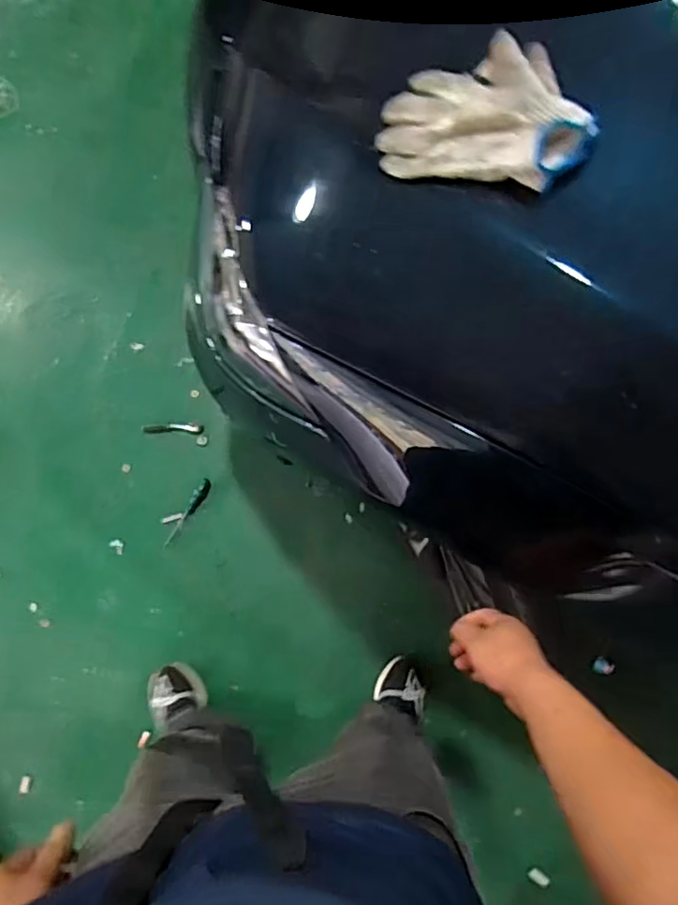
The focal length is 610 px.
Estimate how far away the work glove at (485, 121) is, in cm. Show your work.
Opposite edges: (376, 134), (598, 134)
Actual span across the view: about 21.8 cm
Apparent span = 598 - 376 = 222 px
Distance from the camera = focal length * actual span / apparent span = 610 * 21.8 / 222 = 59.9 cm
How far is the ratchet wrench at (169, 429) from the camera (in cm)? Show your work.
Opposite edges: (142, 428), (204, 430)
Actual span across the view: about 14.9 cm
Apparent span = sqrt((204 - 142)^2 + (430 - 428)^2) = 62 px
Distance from the camera = focal length * actual span / apparent span = 610 * 14.9 / 62 = 146.6 cm
